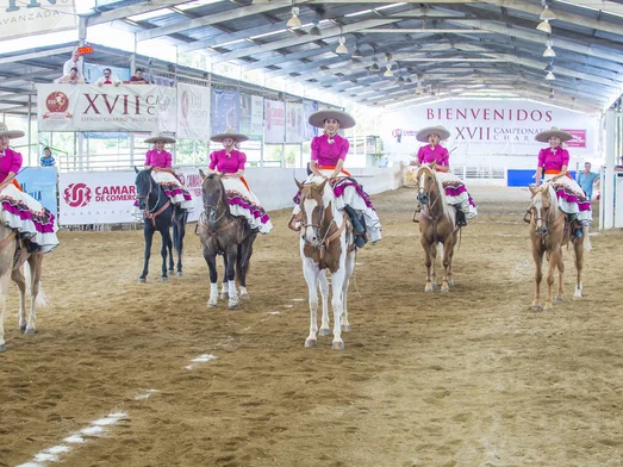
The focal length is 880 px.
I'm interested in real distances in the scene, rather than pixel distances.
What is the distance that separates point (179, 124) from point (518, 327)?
14.8 meters

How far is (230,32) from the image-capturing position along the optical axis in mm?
27323

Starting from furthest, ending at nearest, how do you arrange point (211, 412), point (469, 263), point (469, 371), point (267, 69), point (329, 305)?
point (267, 69) → point (469, 263) → point (329, 305) → point (469, 371) → point (211, 412)

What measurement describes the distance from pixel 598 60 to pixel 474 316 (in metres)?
25.9

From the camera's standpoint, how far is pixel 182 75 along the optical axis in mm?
25265

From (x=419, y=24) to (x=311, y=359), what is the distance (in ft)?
84.0

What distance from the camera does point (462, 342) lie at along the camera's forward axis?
8.44m

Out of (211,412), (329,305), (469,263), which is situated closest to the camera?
(211,412)

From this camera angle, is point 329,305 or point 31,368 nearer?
point 31,368

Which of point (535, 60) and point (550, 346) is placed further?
point (535, 60)

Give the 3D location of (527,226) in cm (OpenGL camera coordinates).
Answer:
(535, 16, -2192)

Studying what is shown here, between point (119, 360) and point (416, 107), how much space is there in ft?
160

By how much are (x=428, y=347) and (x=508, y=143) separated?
1869 inches

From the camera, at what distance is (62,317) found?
9952 millimetres

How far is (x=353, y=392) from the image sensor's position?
6.57 meters

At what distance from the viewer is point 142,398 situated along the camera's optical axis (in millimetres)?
6411

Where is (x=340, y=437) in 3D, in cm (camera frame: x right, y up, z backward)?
(18, -126, -545)

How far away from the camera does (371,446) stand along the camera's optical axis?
17.3ft

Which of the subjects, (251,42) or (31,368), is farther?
(251,42)

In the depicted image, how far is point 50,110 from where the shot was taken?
20.2m

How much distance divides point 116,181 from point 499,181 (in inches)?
1348

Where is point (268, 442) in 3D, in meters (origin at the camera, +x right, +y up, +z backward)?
(-0.26, -1.27, -5.35)

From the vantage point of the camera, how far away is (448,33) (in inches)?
1304
